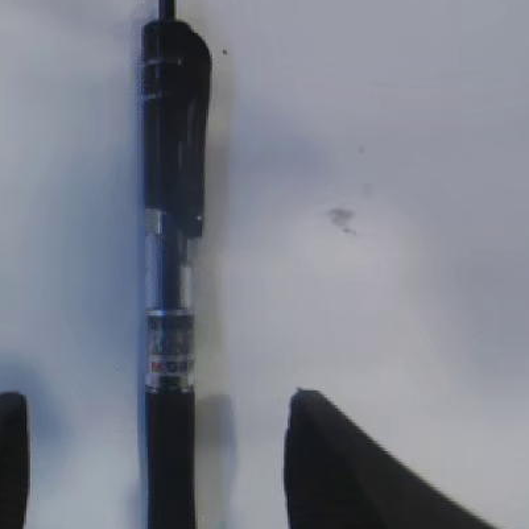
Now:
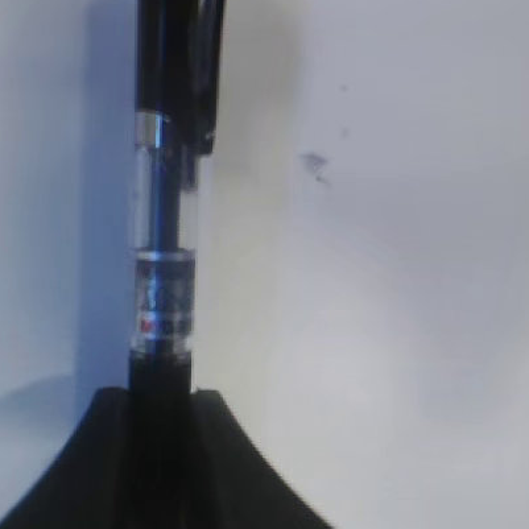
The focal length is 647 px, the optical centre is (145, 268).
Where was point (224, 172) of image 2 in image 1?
[256, 232]
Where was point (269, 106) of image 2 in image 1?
[290, 171]
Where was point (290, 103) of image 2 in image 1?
[309, 166]
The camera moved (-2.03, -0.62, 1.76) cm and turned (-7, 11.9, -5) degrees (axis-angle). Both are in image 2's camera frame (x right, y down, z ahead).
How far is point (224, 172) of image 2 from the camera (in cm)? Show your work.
Match in image 1: (256, 232)
Lens distortion: small
Without the rotation = (256, 232) rotated by (7, -11.9, 5) degrees = (127, 157)
Shift in x = 127 − 224 = -97 px
Pixels from centre = 127 − 145 = -18 px
Depth = (focal length × move right − pixels from centre × move ahead) / shift = (647 × (-2.03) − (-18) × 1.76) / (-97) = (-1313.41 − (-31.68)) / (-97) = -1281.73 / (-97) = 13.2 cm
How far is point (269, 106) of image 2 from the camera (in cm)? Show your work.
Match in image 1: (290, 171)
Lens distortion: small
Without the rotation = (290, 171) rotated by (7, -11.9, 5) degrees = (166, 99)
Shift in x = 166 − 269 = -103 px
Pixels from centre = 166 − 145 = 21 px
Depth = (focal length × move right − pixels from centre × move ahead) / shift = (647 × (-2.03) − 21 × 1.76) / (-103) = (-1313.41 − 36.96) / (-103) = -1350.37 / (-103) = 13.1 cm
